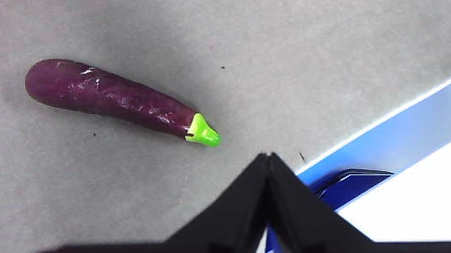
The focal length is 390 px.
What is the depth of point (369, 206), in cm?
37.9
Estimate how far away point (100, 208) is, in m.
0.33
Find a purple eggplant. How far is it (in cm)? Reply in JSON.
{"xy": [118, 100], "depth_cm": 32.1}
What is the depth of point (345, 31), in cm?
41.8
